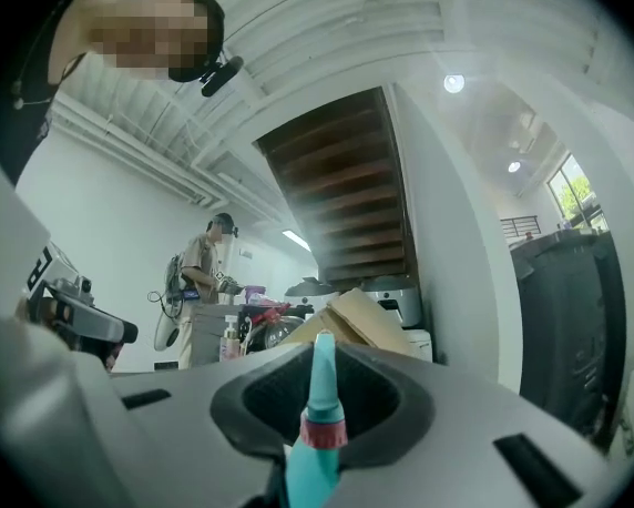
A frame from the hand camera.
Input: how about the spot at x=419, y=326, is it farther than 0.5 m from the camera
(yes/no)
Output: yes
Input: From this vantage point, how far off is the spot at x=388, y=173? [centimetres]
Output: 146.3 cm
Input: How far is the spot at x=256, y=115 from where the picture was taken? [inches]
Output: 45.5 in
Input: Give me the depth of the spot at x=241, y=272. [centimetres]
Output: 264.7 cm
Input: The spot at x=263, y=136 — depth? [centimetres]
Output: 154.0 cm
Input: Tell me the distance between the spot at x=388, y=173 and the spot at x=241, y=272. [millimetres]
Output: 2520 mm
